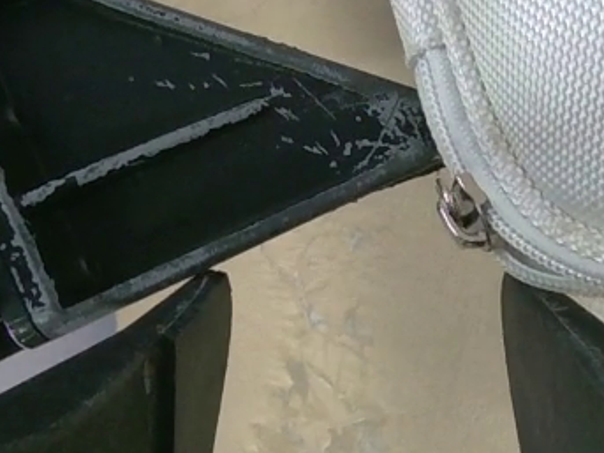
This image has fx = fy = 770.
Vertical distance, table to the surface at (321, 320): 0.0 centimetres.
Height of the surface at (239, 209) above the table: 11.3 centimetres.
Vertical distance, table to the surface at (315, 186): 10.1 centimetres.
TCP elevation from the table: 9.1 centimetres.
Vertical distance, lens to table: 18.6 centimetres.
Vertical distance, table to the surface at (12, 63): 14.0 centimetres.
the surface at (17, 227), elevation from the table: 14.7 centimetres.
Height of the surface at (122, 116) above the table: 12.6 centimetres.
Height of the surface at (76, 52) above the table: 13.1 centimetres.
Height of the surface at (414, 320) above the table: 0.0 centimetres.
